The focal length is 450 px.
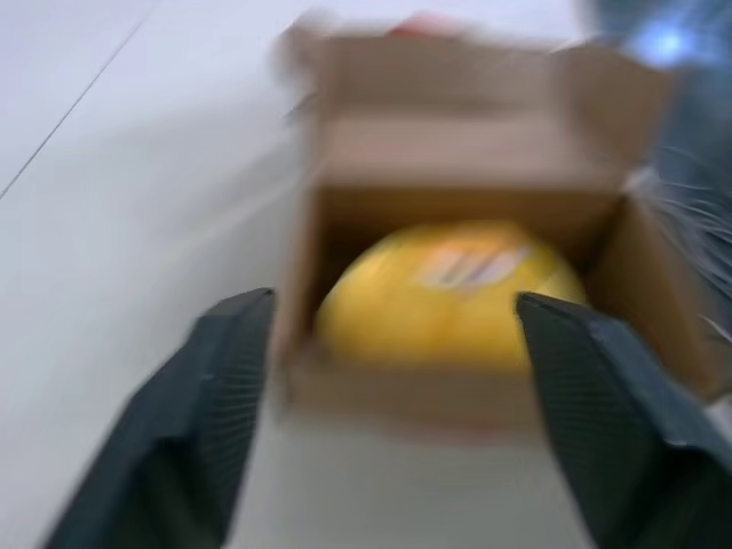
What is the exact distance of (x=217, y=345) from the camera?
69 mm

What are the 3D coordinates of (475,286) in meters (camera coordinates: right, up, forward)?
(0.041, -0.004, 0.170)

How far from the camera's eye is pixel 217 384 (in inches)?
2.55

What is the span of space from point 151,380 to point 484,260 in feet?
0.46

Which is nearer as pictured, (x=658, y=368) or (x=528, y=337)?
(x=658, y=368)

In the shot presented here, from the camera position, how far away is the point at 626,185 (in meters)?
0.21

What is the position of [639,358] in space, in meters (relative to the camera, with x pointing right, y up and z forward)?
(0.040, -0.012, 0.065)

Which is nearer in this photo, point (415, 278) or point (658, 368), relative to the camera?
point (658, 368)

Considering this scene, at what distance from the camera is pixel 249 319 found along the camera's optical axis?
83 mm

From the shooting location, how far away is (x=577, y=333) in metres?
0.07

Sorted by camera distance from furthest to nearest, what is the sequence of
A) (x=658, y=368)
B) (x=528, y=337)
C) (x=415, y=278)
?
1. (x=415, y=278)
2. (x=528, y=337)
3. (x=658, y=368)

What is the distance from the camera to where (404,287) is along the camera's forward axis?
0.567 feet

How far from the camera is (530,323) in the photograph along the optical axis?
3.79 inches

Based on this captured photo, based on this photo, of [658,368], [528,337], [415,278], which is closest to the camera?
[658,368]

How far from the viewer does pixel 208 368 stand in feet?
0.21

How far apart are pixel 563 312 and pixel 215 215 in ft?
0.73

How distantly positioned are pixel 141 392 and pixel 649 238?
8.07 inches

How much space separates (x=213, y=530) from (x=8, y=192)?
1.038ft

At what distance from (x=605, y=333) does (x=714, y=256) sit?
21.2cm

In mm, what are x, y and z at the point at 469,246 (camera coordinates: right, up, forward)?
(43, 13, 188)

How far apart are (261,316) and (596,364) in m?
0.06

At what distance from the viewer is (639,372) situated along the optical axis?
0.06 m
